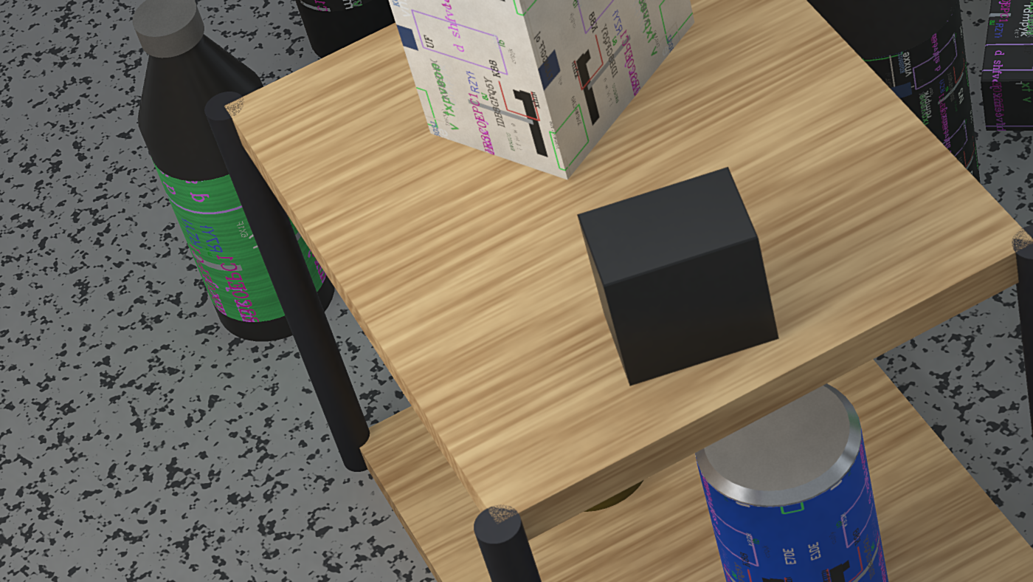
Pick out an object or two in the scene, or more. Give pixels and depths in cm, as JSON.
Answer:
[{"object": "bottle", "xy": [203, 170], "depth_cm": 129.3}]

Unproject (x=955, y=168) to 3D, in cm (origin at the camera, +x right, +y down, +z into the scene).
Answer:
(16.4, -4.6, 104.3)

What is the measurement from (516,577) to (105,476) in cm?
41.1

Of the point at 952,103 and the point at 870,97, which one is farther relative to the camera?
the point at 952,103

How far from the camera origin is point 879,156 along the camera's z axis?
1.055 metres

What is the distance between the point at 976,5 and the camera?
1.439 meters

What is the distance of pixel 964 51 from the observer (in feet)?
4.099

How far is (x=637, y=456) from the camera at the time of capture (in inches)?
38.77

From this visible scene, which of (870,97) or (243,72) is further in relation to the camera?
(243,72)

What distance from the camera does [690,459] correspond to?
125.6 centimetres

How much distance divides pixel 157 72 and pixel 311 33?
9.41 inches

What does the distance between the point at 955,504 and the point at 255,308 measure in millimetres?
362

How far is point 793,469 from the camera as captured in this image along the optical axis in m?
1.084

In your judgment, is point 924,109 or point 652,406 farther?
point 924,109

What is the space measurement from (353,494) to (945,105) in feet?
1.068

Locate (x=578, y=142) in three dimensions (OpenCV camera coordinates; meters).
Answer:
(0.024, -0.057, 1.077)

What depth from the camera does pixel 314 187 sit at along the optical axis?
1.106 m

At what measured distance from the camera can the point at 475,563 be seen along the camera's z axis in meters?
1.241
